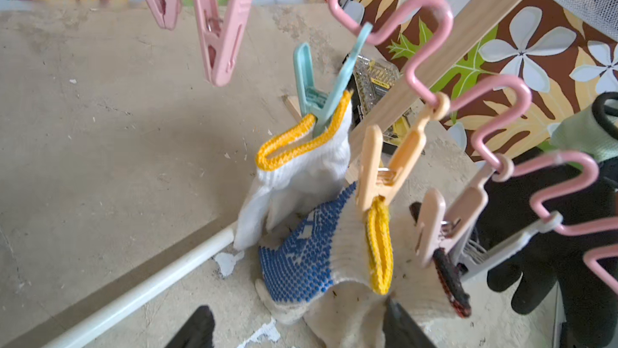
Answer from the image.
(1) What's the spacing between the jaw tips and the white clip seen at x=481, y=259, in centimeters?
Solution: 14.9 cm
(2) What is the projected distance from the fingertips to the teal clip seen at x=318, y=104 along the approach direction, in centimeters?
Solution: 10.2 cm
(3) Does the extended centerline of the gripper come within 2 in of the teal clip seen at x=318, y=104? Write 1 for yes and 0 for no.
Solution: 1
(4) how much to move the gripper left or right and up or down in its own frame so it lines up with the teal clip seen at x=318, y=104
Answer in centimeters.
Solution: 0.9 cm right, 3.8 cm up
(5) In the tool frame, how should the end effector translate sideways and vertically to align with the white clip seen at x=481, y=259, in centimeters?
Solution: 11.6 cm right, 5.2 cm down
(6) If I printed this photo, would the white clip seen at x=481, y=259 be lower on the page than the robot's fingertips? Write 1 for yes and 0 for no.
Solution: 0
